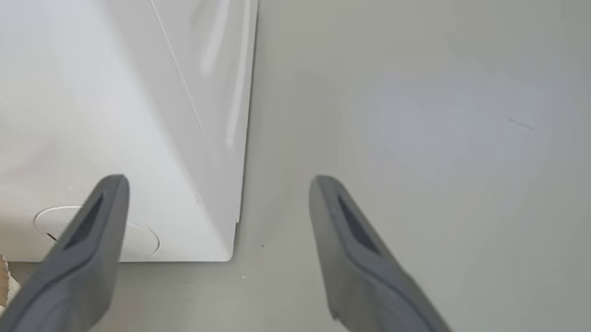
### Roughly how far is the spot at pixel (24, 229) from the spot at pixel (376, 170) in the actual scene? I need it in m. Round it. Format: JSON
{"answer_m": 0.34}

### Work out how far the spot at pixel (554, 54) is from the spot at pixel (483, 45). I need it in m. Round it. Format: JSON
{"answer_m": 0.07}

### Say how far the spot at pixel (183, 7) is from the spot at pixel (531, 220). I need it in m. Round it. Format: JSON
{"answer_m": 0.34}

